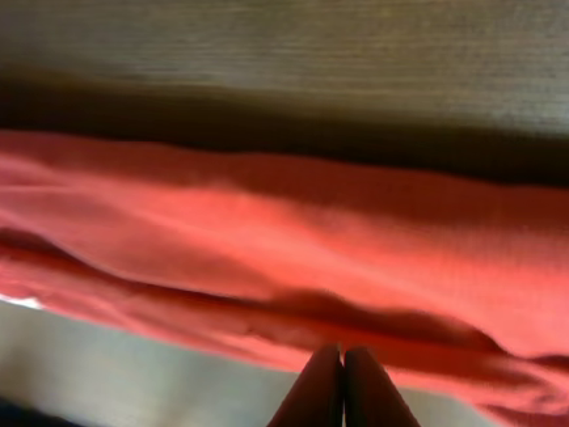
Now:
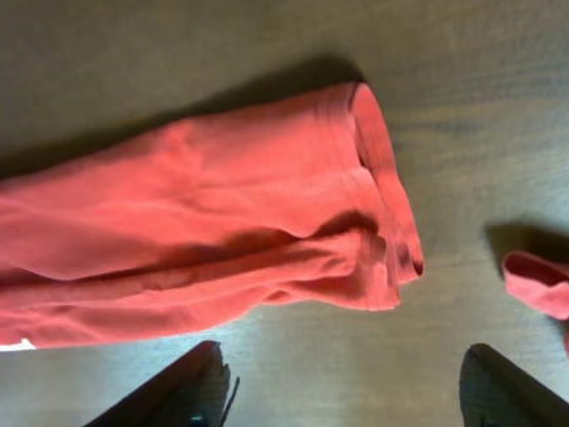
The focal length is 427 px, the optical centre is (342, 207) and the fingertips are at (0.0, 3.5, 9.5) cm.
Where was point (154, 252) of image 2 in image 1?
[268, 288]
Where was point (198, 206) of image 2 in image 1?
[360, 260]
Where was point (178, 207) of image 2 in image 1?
[326, 252]
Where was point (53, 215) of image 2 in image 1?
[121, 205]
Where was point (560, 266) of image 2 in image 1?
out of view
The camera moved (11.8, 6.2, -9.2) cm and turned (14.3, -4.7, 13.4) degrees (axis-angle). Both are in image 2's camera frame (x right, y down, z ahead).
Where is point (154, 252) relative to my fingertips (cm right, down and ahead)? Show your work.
Same point in image 1: (268, 288)
Lens distortion: small
Corrected for the turn = (268, 288) rotated by (-14.3, 4.7, -13.4) degrees = (334, 417)
Disparity in x = 334 - 154 = 180 px
Pixels from centre = 334 - 342 = -8 px
Depth = (focal length · move right - pixels from centre · move ahead) / disparity = (427 · 11.8 - (-8) · (-9.2)) / 180 = (5038.6 - 73.6) / 180 = 4965 / 180 = 27.6 cm
Right of the camera = (x - centre x) · depth / focal length = (154 - 342) · 27.6 / 427 = -12.2 cm
Down from the camera = (y - centre y) · depth / focal length = (252 - 207) · 27.6 / 427 = 2.9 cm
Offset = (right, down, depth) - fingertips = (-12.2, 2.9, 27.6) - (0.0, 3.5, 9.5) = (-12.2, -0.6, 18.1) cm
Is that point where the fingertips would close? no
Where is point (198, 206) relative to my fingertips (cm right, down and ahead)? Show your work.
Same point in image 1: (360, 260)
Lens distortion: small
Corrected for the turn = (360, 260) rotated by (-14.3, 4.7, -13.4) degrees = (423, 364)
Disparity in x = 423 - 198 = 225 px
Pixels from centre = 423 - 342 = 81 px
Depth = (focal length · move right - pixels from centre · move ahead) / disparity = (427 · 11.8 - 81 · (-9.2)) / 225 = (5038.6 - (-745.2)) / 225 = 5783.8 / 225 = 25.7 cm
Right of the camera = (x - centre x) · depth / focal length = (198 - 342) · 25.7 / 427 = -8.7 cm
Down from the camera = (y - centre y) · depth / focal length = (206 - 207) · 25.7 / 427 = -0.1 cm
Offset = (right, down, depth) - fingertips = (-8.7, -0.1, 25.7) - (0.0, 3.5, 9.5) = (-8.7, -3.6, 16.2) cm
Is that point where the fingertips would close? no
